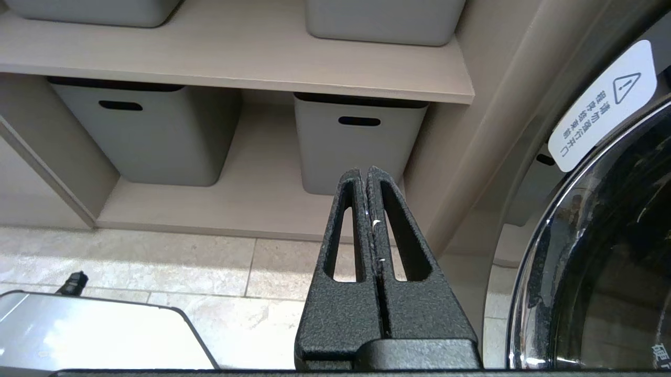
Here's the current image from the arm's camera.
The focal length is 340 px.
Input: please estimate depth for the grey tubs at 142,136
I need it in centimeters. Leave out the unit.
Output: 71
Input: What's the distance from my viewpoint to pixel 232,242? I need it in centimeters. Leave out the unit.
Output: 84
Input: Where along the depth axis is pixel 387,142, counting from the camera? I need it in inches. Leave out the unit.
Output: 29
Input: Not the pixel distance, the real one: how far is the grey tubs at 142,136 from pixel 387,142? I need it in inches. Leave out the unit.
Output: 21
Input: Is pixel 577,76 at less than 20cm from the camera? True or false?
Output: false
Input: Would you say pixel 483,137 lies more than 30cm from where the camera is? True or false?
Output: true
